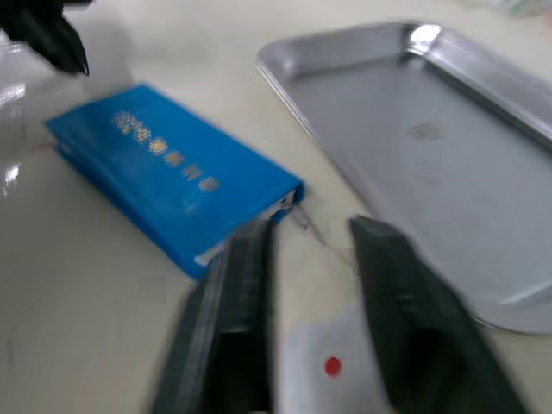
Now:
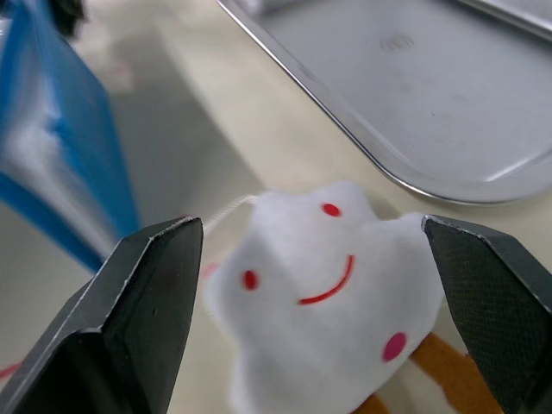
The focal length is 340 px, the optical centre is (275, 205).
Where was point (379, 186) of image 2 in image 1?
hidden
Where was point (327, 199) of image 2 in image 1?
moved
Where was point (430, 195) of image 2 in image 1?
hidden
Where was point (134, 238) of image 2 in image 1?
on the gripper
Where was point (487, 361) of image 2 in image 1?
on the gripper
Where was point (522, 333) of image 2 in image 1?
on the gripper
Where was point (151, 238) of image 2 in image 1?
on the gripper
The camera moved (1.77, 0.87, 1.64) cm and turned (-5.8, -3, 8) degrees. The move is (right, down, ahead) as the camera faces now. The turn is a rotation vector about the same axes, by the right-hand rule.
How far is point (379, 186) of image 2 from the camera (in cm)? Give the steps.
In image 1: hidden, so can't triangulate
Estimated depth ~ 17.3 cm
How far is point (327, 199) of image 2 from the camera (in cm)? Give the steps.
In image 1: it moved, so can't triangulate
Estimated depth ~ 13.9 cm
